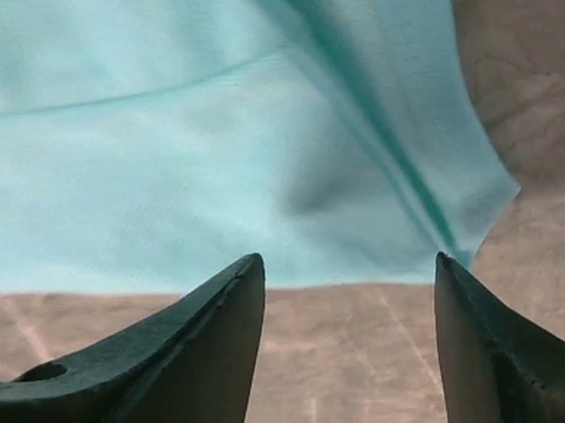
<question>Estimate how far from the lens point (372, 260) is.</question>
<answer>~17.4 centimeters</answer>
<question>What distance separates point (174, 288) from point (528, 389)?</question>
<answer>~15.7 centimeters</answer>
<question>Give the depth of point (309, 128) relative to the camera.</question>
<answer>~14.0 centimeters</answer>
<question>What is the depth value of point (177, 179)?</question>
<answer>~16.7 centimeters</answer>
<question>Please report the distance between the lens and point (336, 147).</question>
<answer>~14.3 centimeters</answer>
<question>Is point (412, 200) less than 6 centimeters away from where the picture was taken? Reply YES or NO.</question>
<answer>NO</answer>
